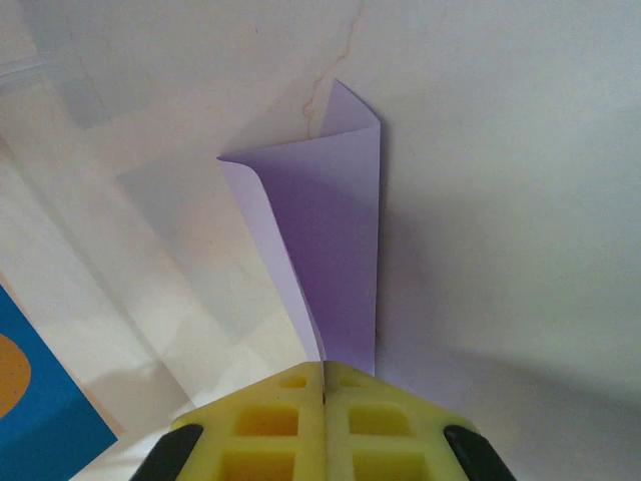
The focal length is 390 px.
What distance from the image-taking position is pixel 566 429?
0.096m

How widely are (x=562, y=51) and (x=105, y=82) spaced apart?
0.667 feet

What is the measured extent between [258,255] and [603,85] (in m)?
0.135

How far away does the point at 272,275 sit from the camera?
0.171 metres

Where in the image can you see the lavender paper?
[341,261]

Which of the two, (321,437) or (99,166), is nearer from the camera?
(321,437)

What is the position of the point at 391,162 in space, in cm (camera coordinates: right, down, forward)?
(1.7, -1.8, 9.1)

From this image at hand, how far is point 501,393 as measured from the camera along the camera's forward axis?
0.106 m

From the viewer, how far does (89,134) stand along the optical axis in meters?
0.265

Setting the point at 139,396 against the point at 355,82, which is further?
the point at 139,396

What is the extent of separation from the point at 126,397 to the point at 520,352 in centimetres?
76.2

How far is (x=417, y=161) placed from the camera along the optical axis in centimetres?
8.6

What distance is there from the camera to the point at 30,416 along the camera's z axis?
62.5 cm

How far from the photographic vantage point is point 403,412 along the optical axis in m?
0.070

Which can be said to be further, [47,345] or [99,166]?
[47,345]

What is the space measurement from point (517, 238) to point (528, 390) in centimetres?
4.5

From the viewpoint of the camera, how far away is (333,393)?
0.246 feet

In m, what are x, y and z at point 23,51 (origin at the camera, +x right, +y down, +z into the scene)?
(-0.208, -0.133, 0.275)
